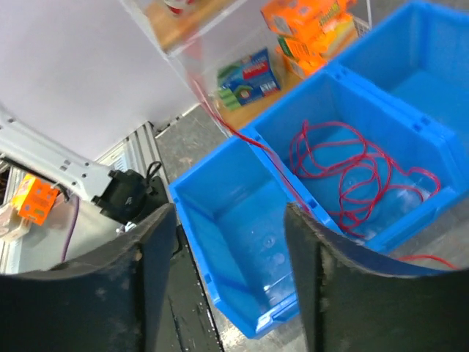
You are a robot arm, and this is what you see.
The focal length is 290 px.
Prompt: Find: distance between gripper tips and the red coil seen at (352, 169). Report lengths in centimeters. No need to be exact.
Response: roughly 34 cm

